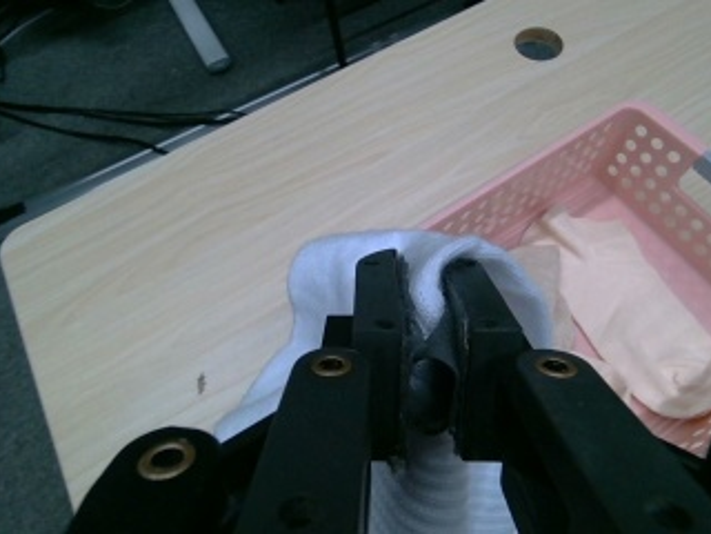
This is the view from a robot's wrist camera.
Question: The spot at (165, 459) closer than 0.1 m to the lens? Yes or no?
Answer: yes

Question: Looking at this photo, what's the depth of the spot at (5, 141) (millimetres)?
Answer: Roughly 1379 mm.

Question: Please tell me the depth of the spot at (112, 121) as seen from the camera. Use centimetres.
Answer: 137.9 cm from the camera.

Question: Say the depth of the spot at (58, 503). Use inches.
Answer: Maybe 37.4 in.

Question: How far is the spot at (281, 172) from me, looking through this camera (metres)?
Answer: Maybe 0.448 m.

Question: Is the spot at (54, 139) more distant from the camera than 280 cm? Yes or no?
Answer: no

